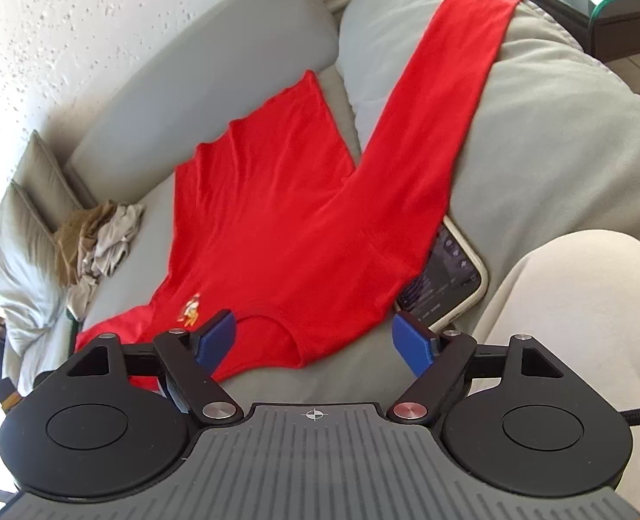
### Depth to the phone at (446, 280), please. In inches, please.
9.9 in

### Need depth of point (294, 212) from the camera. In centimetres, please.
40.7 cm

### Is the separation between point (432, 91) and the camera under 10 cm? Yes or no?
no

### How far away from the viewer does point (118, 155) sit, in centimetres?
75.0 cm

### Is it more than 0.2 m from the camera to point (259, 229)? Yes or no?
yes

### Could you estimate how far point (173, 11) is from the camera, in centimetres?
55.7 cm

